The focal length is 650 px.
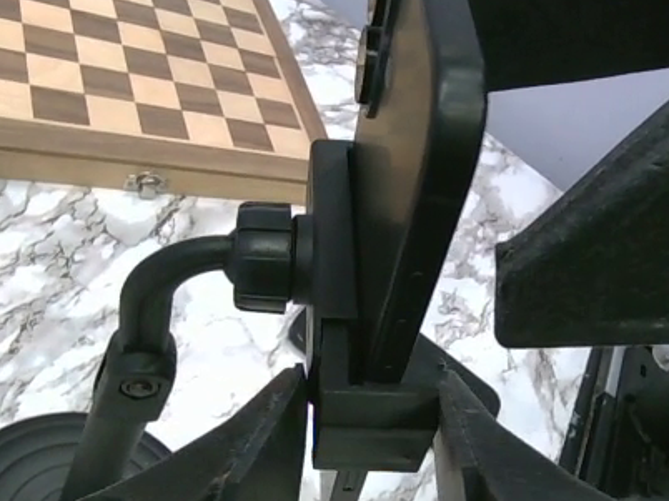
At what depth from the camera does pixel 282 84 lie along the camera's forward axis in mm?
541

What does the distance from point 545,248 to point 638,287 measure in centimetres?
1.2

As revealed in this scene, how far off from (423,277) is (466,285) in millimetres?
425

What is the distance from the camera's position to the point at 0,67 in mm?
417

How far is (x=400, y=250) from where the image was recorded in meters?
0.10

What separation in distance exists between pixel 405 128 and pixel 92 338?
290 millimetres

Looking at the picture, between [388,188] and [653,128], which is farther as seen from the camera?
[388,188]

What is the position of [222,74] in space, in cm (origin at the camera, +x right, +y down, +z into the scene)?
(-8.4, -13.2, 51.5)

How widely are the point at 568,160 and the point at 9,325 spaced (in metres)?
0.58

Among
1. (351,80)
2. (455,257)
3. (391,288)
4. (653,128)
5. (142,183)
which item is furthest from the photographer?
(351,80)

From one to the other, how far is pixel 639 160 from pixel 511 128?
27.22 inches

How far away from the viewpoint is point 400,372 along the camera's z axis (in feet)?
0.39

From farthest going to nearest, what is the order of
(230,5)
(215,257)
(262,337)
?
(230,5) → (262,337) → (215,257)

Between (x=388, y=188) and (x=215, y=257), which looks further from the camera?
(x=215, y=257)

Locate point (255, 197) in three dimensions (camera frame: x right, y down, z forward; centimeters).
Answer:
(-5.4, -3.7, 47.0)

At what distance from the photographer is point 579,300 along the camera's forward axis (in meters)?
0.08

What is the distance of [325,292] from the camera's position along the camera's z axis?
0.13 metres

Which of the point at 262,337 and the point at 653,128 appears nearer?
the point at 653,128

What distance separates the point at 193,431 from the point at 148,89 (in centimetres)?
24.5

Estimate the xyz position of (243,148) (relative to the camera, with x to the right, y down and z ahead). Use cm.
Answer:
(-6.2, -6.9, 46.7)

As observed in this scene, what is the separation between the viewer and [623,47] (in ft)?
0.50

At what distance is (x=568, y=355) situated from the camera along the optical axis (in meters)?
0.52

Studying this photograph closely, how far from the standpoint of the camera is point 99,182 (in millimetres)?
418
